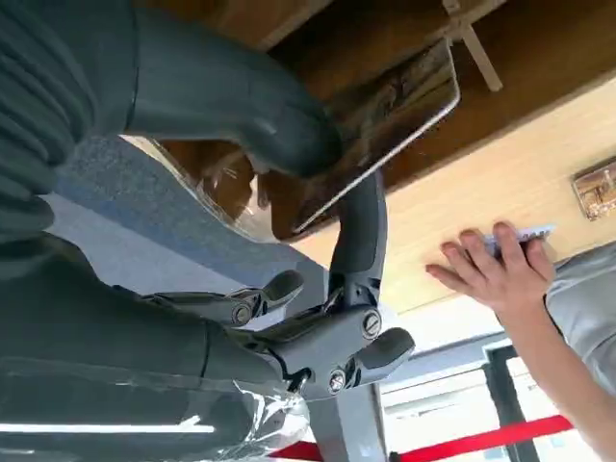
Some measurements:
| farther of pixel column 506, row 358 and the small card at column 523, row 236 | pixel column 506, row 358 |
| farther of pixel column 448, row 418 and pixel column 506, row 216 | pixel column 448, row 418 |
| farther of pixel column 420, row 195 and pixel column 420, row 325 | pixel column 420, row 325 |
| farther of pixel column 599, row 185 and pixel column 113, row 200 | pixel column 113, row 200 |
| true distance pixel column 506, row 216 to the small card at column 523, row 236 (cm) | 5.7 |
| est. distance pixel column 448, row 418 to pixel column 506, row 358 (cm) | 75.4 |
